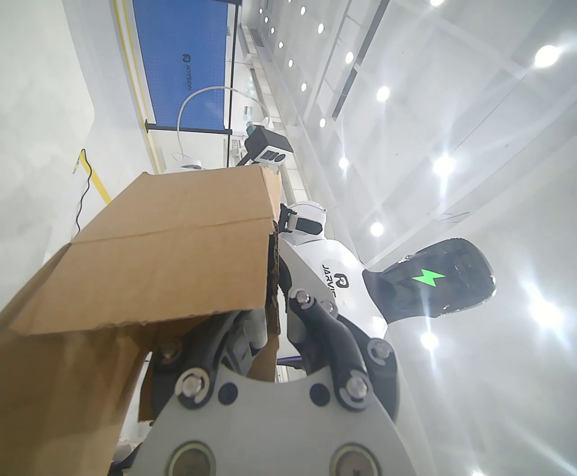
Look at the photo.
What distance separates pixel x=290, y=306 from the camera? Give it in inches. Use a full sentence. Looking through the camera, pixel x=290, y=306 is about 3.7 inches away.
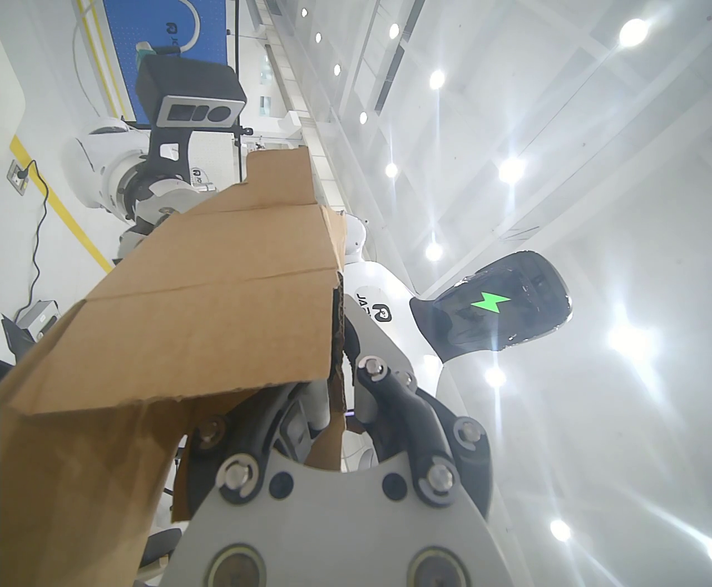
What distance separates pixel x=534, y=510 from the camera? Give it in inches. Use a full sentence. Looking through the camera, pixel x=534, y=510 is about 131.8 inches away.
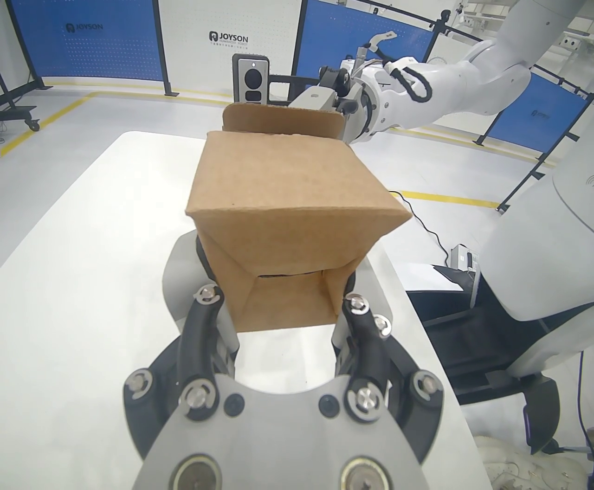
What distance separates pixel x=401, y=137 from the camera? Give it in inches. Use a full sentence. Looking through the camera, pixel x=401, y=137 is about 106.3 inches away.
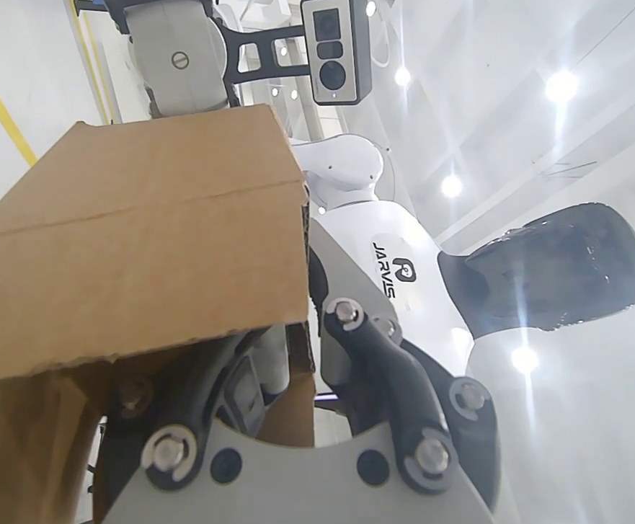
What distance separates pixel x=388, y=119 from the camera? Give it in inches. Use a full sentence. Looking through the camera, pixel x=388, y=119 is about 211.6 inches away.
